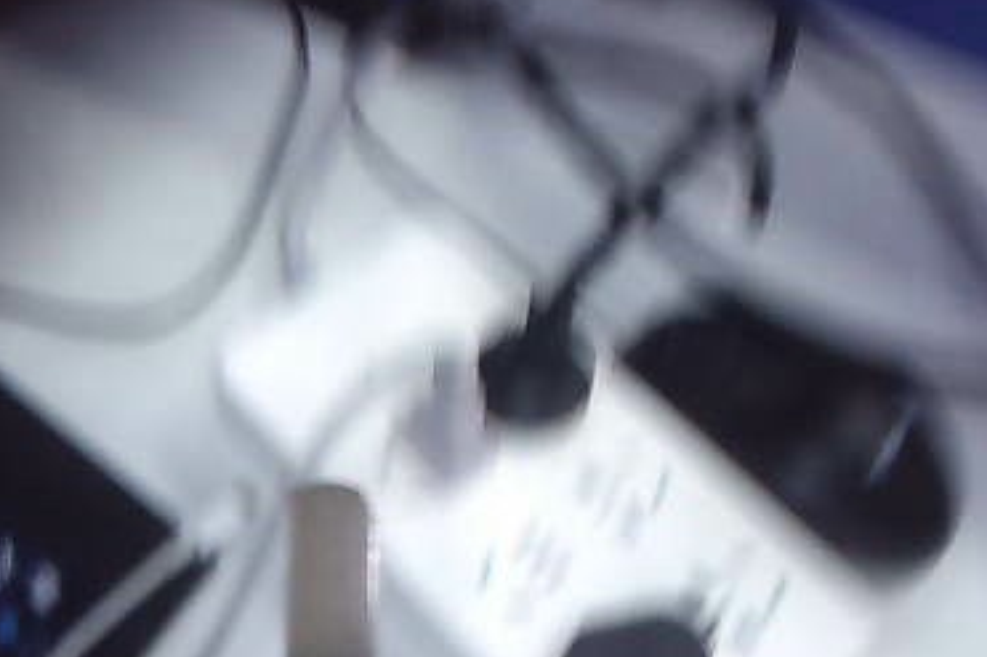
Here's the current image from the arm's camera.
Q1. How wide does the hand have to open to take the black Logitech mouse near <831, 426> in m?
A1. 0.045

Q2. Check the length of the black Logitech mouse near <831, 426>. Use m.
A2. 0.094

